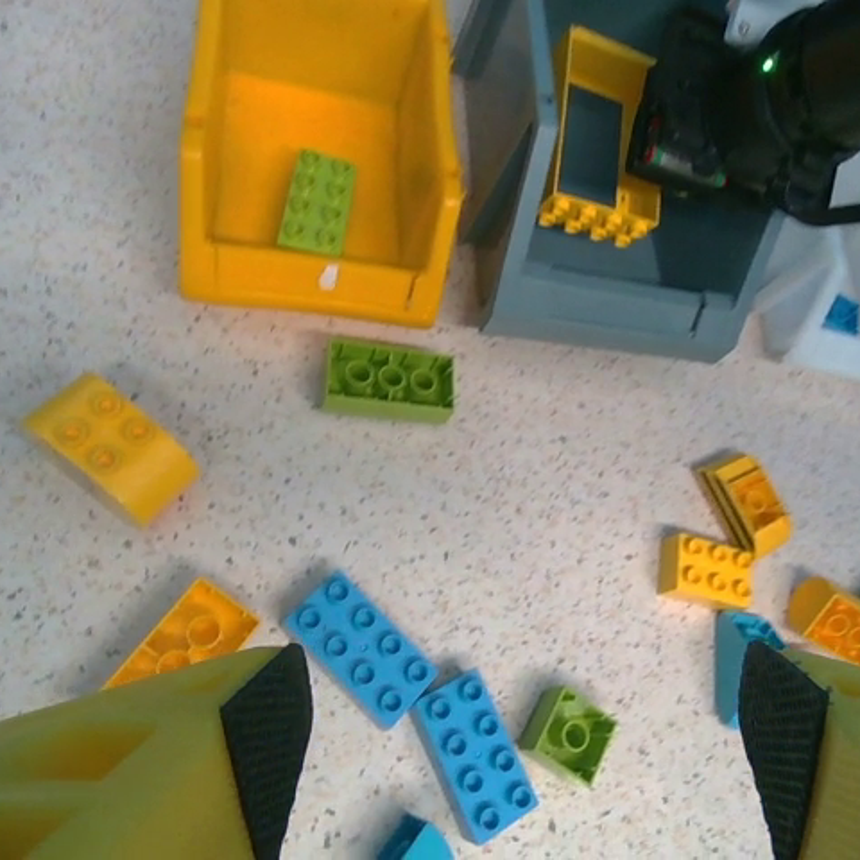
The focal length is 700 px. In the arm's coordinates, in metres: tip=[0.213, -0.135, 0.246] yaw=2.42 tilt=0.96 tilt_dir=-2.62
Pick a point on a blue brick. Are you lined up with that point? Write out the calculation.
Blue brick: pixel (377, 663)
Spot straight below the gripper: (296, 719)
Offset right in the image: about 0.028 m
Offset up in the image: about 0.023 m
Image right, in the arm's axes = (cos(yaw), sin(yaw)) = (cos(2.42), sin(2.42)) = (-0.751, 0.661)
Image up, in the arm's axes = (-sin(yaw), cos(yaw)) = (-0.661, -0.751)
Move = offset right * image right + offset up * image up = 0.028 * (-0.751, 0.661) + 0.023 * (-0.661, -0.751) = (-0.036, 0.001) m
Target = tip + move = (0.213, -0.135) + (-0.036, 0.001) = (0.177, -0.134) m
Distance to move = sqrt((-0.036)^2 + 0.001^2) = 0.036 m
Lined up (within 0.02 m)? 0.036 >= 0.02, so no
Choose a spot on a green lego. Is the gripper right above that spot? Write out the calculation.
Green lego: pixel (567, 733)
Spot straight below the gripper: (296, 719)
Offset right in the image: about 0.120 m
Offset up in the image: about -0.003 m
Image right, in the arm's axes = (cos(yaw), sin(yaw)) = (cos(2.42), sin(2.42)) = (-0.751, 0.661)
Image up, in the arm's axes = (-sin(yaw), cos(yaw)) = (-0.661, -0.751)
Move = offset right * image right + offset up * image up = 0.120 * (-0.751, 0.661) + (-0.003) * (-0.661, -0.751) = (-0.088, 0.082) m
Target = tip + move = (0.213, -0.135) + (-0.088, 0.082) = (0.125, -0.053) m
Distance to move = sqrt((-0.088)^2 + 0.082^2) = 0.120 m
Lined up (within 0.02 m)? 0.120 >= 0.02, so no
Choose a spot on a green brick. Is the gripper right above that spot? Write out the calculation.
Green brick: pixel (371, 380)
Spot straight below the gripper: (296, 719)
Offset right in the image: about 0.013 m
Offset up in the image: about 0.154 m
Image right, in the arm's axes = (cos(yaw), sin(yaw)) = (cos(2.42), sin(2.42)) = (-0.751, 0.661)
Image up, in the arm's axes = (-sin(yaw), cos(yaw)) = (-0.661, -0.751)
Move = offset right * image right + offset up * image up = 0.013 * (-0.751, 0.661) + 0.154 * (-0.661, -0.751) = (-0.112, -0.107) m
Target = tip + move = (0.213, -0.135) + (-0.112, -0.107) = (0.101, -0.242) m
Distance to move = sqrt((-0.112)^2 + (-0.107)^2) = 0.155 m
Lined up (within 0.02 m)? 0.155 >= 0.02, so no
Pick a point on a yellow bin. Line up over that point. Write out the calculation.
Yellow bin: pixel (341, 79)
Spot straight below the gripper: (296, 719)
Offset right in the image: about -0.024 m, ignoring height (the point only appears right of the landing spot because of the viewpoint)
Offset up in the image: about 0.347 m
Image right, in the arm's axes = (cos(yaw), sin(yaw)) = (cos(2.42), sin(2.42)) = (-0.751, 0.661)
Image up, in the arm's axes = (-sin(yaw), cos(yaw)) = (-0.661, -0.751)
Move = offset right * image right + offset up * image up = -0.024 * (-0.751, 0.661) + 0.347 * (-0.661, -0.751) = (-0.211, -0.276) m
Target = tip + move = (0.213, -0.135) + (-0.211, -0.276) = (0.002, -0.411) m
Distance to move = sqrt((-0.211)^2 + (-0.276)^2) = 0.347 m
Lined up before the move (within 0.02 m)? 0.347 >= 0.02, so no
